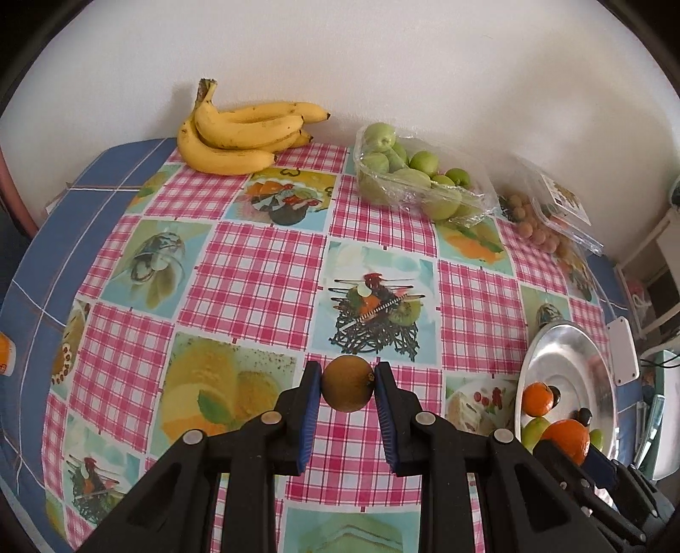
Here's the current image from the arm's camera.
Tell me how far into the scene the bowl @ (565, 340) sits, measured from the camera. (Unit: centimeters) From the lens, the bowl @ (565, 340) is about 24.0 centimeters away.
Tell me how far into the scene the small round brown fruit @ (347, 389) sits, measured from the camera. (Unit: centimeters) From the lens, the small round brown fruit @ (347, 389) is about 10.4 centimeters away.
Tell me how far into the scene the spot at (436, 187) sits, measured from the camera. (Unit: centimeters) From the lens, the spot at (436, 187) is about 25.8 centimeters away.
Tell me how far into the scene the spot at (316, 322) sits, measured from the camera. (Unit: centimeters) From the lens, the spot at (316, 322) is about 22.5 centimeters away.
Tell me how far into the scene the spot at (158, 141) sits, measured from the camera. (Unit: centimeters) From the lens, the spot at (158, 141) is about 34.0 centimeters away.
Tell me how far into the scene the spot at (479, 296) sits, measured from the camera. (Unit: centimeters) From the lens, the spot at (479, 296) is about 26.4 centimeters away.
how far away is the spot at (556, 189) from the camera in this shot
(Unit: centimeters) The depth of the spot at (556, 189) is 28.7 centimeters.
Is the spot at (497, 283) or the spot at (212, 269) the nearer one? Of the spot at (497, 283) and the spot at (212, 269), the camera is closer to the spot at (212, 269).
